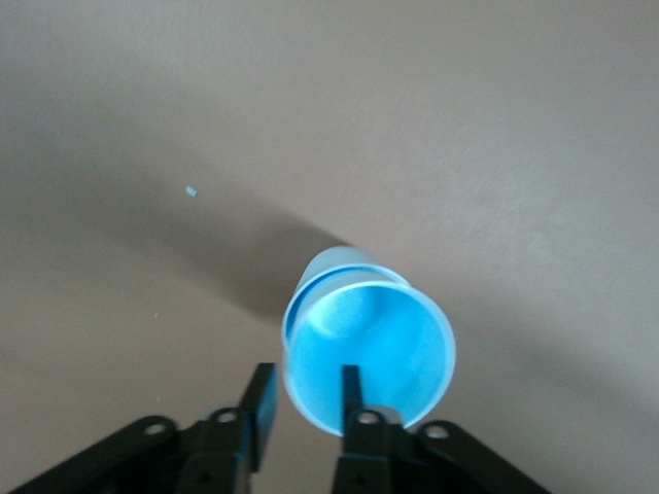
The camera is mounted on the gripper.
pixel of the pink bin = not found
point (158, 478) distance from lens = 106 millimeters
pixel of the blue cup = (369, 356)
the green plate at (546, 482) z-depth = not visible
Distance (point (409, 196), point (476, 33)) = 110 millimeters
